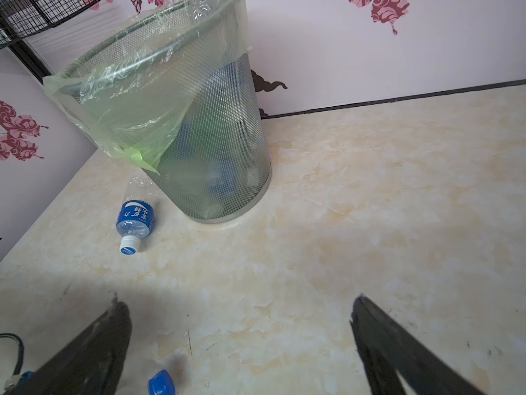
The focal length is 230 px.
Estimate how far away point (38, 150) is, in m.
0.701
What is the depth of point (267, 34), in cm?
50.8
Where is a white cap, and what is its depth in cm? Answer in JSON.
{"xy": [130, 242], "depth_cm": 41.0}
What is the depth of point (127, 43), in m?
0.397
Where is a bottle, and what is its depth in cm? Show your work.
Position in the image: (135, 216)
Edges: (120, 211), (152, 220)
Apparent span = √((152 - 120)² + (220 - 211)²) = 33 px
Physical span ≈ 6.0 cm
Distance from the camera = focal length · physical span / apparent span = 230 · 6.0 / 33 = 41.8 cm
